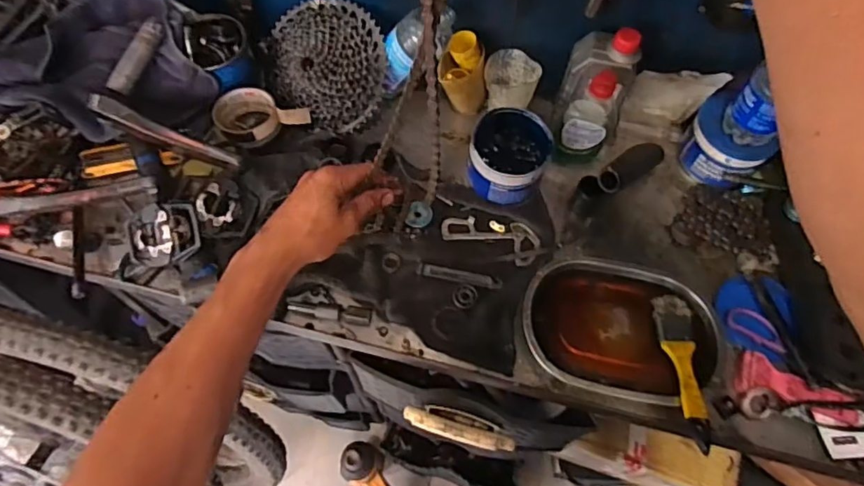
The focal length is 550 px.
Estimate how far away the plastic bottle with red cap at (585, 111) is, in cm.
73.0
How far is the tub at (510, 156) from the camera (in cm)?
72.6
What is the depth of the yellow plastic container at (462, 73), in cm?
78.3
